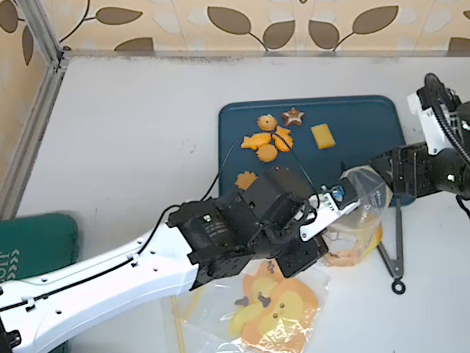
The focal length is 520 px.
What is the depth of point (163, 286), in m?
0.520
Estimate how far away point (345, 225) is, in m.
0.743
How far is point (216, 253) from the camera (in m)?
0.543
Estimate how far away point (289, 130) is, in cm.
107.1
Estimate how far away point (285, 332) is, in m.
0.826
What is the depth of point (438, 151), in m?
0.693
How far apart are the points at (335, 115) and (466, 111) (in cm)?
50.9
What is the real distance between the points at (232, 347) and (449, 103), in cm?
50.3
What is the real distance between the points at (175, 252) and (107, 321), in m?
0.087
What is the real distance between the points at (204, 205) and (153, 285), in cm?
10.9
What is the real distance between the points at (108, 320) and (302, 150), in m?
0.623
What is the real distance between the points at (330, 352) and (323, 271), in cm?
13.2
